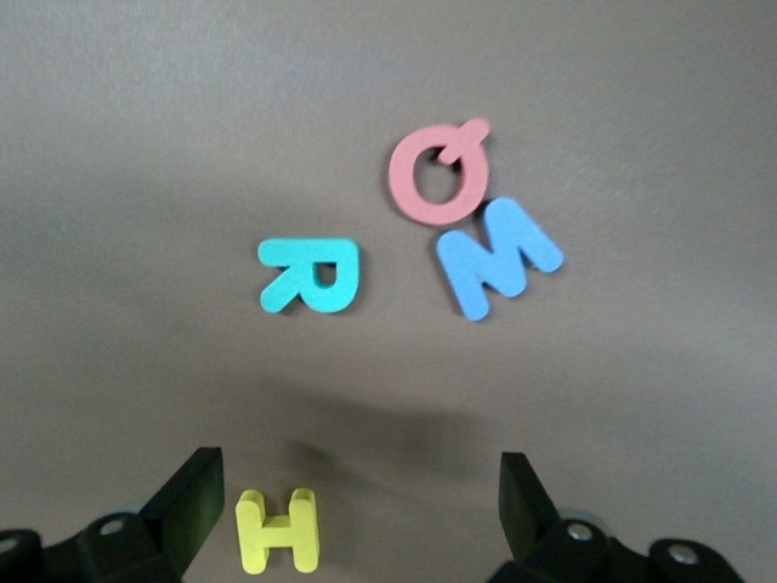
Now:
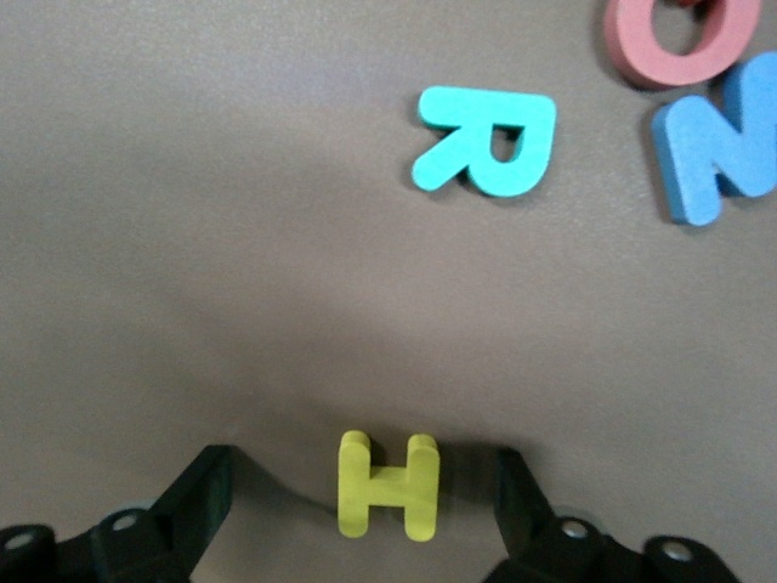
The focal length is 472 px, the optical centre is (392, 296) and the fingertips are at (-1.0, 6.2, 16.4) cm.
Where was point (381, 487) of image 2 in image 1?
[272, 532]
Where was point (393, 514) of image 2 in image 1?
[285, 553]
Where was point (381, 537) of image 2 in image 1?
[277, 572]
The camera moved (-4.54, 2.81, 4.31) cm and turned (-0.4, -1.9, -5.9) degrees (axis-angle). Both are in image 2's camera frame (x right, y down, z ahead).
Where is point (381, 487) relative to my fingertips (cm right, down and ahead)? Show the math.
Match in image 1: (272, 532)
Lens distortion: small
Without the rotation = (272, 532) rotated by (0.4, 1.9, 5.9) degrees = (266, 513)
Parallax in x = 266 - 381 = -115 px
Pixels from centre = 266 - 392 = -126 px
Depth = (focal length * move right - pixels from centre * move ahead) / parallax = (472 * (-4.54) - (-126) * 4.31) / (-115) = (-2142.88 - (-543.06)) / (-115) = -1599.82 / (-115) = 13.9 cm
Right of the camera = (x - centre x) * depth / focal length = (381 - 392) * 13.9 / 472 = -0.3 cm
Down from the camera = (y - centre y) * depth / focal length = (487 - 296) * 13.9 / 472 = 5.6 cm
From the fingertips = (right, down, depth) - fingertips = (-0.3, 5.6, 13.9) - (-1.0, 6.2, 16.4) = (0.7, -0.6, -2.5) cm
If I closed now, would that point be between the fingertips? yes
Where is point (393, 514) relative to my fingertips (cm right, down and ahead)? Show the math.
Match in image 1: (285, 553)
Lens distortion: small
Without the rotation = (285, 553) rotated by (0.4, 1.9, 5.9) degrees = (276, 535)
Parallax in x = 276 - 393 = -117 px
Pixels from centre = 276 - 392 = -116 px
Depth = (focal length * move right - pixels from centre * move ahead) / parallax = (472 * (-4.54) - (-116) * 4.31) / (-117) = (-2142.88 - (-499.96)) / (-117) = -1642.92 / (-117) = 14.0 cm
Right of the camera = (x - centre x) * depth / focal length = (393 - 392) * 14.0 / 472 = 0.0 cm
Down from the camera = (y - centre y) * depth / focal length = (514 - 296) * 14.0 / 472 = 6.5 cm
From the fingertips = (right, down, depth) - fingertips = (0.0, 6.5, 14.0) - (-1.0, 6.2, 16.4) = (1.0, 0.3, -2.4) cm
If I closed now, would that point be between the fingertips? yes
